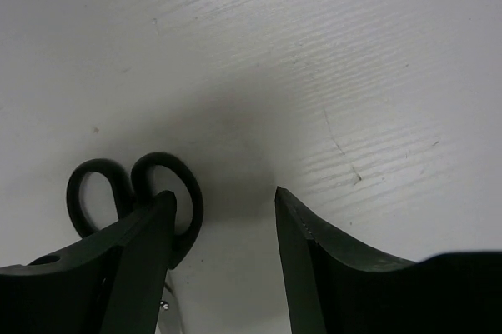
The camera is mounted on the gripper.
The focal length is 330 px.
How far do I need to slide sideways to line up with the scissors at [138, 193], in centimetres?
left 4.2 centimetres
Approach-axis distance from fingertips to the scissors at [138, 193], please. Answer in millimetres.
5 millimetres
